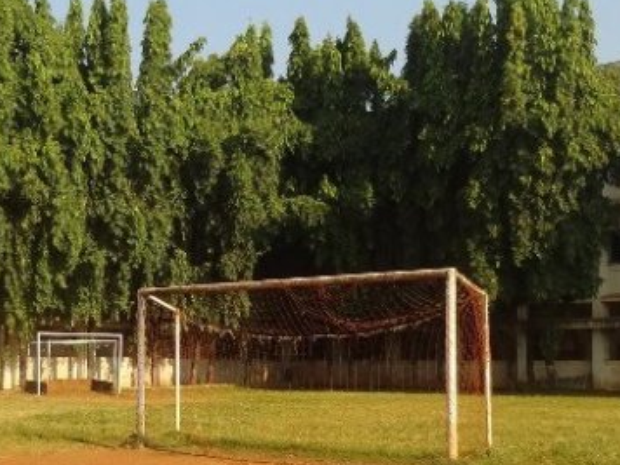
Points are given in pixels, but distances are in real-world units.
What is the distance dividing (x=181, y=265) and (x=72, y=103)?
6.52m

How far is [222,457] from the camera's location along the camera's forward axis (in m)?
20.3

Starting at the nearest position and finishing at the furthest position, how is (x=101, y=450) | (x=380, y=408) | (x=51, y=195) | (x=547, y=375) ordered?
(x=101, y=450) < (x=380, y=408) < (x=51, y=195) < (x=547, y=375)

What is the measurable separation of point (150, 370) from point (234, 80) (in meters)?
10.1

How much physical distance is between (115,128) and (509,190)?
1189 centimetres

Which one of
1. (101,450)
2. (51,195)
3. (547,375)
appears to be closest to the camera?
(101,450)

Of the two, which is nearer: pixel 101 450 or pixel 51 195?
pixel 101 450

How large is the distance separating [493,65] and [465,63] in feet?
4.09

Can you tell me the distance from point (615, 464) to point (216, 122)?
2849cm

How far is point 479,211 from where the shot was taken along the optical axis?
139ft

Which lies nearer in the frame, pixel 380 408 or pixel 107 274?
pixel 380 408

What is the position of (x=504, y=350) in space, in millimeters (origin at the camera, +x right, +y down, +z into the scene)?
(6526, 4000, 48298)

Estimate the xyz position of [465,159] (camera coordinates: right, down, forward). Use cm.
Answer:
(470, -222, 4325)

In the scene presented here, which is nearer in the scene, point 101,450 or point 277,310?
point 101,450

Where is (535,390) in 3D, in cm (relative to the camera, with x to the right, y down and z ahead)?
(719, 508, 4588)

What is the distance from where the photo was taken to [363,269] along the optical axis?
45.7 m

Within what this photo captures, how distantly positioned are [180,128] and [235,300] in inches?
223

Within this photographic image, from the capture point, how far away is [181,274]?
144ft

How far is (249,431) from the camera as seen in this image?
24.7 metres

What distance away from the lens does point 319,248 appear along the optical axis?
150 ft

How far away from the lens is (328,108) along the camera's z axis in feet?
155

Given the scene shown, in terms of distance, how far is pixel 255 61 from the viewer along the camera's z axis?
153 feet

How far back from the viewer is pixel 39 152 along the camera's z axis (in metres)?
39.5
